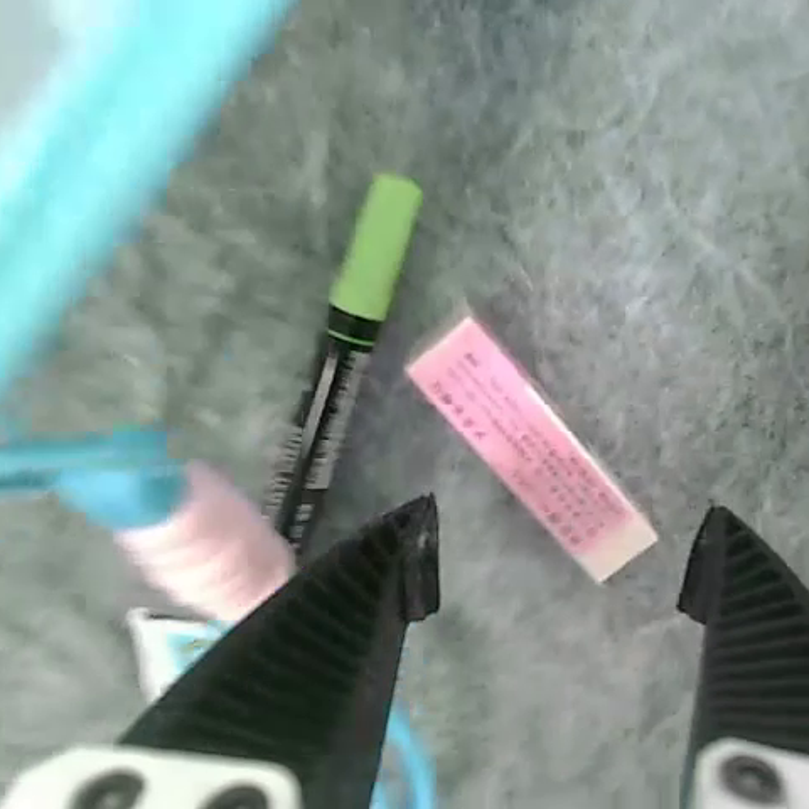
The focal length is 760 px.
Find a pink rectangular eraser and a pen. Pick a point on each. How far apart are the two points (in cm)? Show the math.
Pink rectangular eraser: pixel (466, 371), depth ≈ 15.1 cm
Pen: pixel (361, 294), depth ≈ 15.2 cm
Gap across the image ≈ 2.6 cm
Depth gap = 15.2 - 15.1 = 0.1 cm
Total distance = sqrt(gap across the image^2 + depth gap^2) = sqrt(2.6^2 + 0.1^2) = 2.6 cm
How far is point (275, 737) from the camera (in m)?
0.082
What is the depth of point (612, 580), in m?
0.180
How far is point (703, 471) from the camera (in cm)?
17.8
